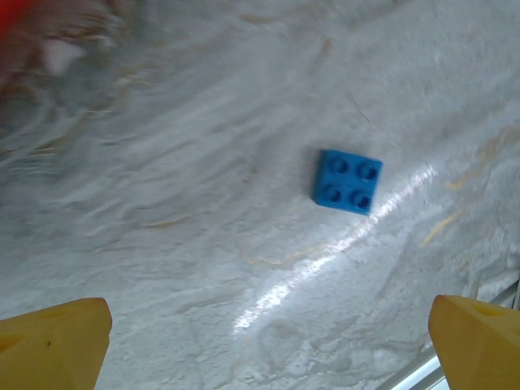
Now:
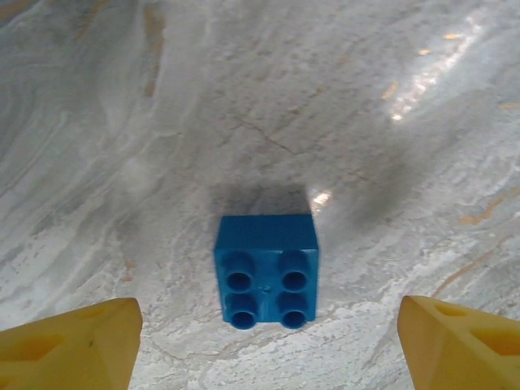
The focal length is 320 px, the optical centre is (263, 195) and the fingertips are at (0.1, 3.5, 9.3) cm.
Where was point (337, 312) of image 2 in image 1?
[369, 240]
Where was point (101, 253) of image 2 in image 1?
[240, 157]
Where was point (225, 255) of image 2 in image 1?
[331, 156]
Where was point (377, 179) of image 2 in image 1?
[406, 148]
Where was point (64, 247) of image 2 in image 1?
[219, 147]
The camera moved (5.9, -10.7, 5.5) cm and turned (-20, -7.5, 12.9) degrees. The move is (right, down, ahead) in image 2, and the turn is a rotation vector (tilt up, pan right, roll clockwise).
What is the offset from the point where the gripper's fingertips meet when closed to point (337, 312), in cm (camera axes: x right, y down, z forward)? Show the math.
In image 1: (369, 240)
Lens distortion: small
With the camera's turn undone = (369, 240) rotated by (20, 7.5, -12.9) degrees = (416, 95)
Shift in y = 95 - 312 = -217 px
Pixels from centre = 95 - 195 = -100 px
Depth = (focal length · move down - pixels from centre · move ahead) / shift = (320 · (-10.7) - (-100) · 5.5) / (-217) = (-3424 - (-550)) / (-217) = -2874 / (-217) = 13.2 cm
Right of the camera = (x - centre x) · depth / focal length = (337 - 263) · 13.2 / 320 = 3.1 cm
Down from the camera = (y - centre y) · depth / focal length = (312 - 195) · 13.2 / 320 = 4.8 cm
Offset = (right, down, depth) - fingertips = (3.1, 4.8, 13.2) - (0.1, 3.5, 9.3) = (3.0, 1.3, 3.9) cm
Between the fingers? no
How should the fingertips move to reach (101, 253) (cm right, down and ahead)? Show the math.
In image 1: (240, 157)
Lens distortion: small
With the camera's turn undone = (240, 157) rotated by (20, 7.5, -12.9) degrees = (259, 37)
Shift in y = 37 - 253 = -216 px
Pixels from centre = 37 - 195 = -158 px
Depth = (focal length · move down - pixels from centre · move ahead) / shift = (320 · (-10.7) - (-158) · 5.5) / (-216) = (-3424 - (-869)) / (-216) = -2555 / (-216) = 11.8 cm
Right of the camera = (x - centre x) · depth / focal length = (101 - 263) · 11.8 / 320 = -6.0 cm
Down from the camera = (y - centre y) · depth / focal length = (253 - 195) · 11.8 / 320 = 2.1 cm
Offset = (right, down, depth) - fingertips = (-6.0, 2.1, 11.8) - (0.1, 3.5, 9.3) = (-6.1, -1.4, 2.5) cm
Between the fingers? no
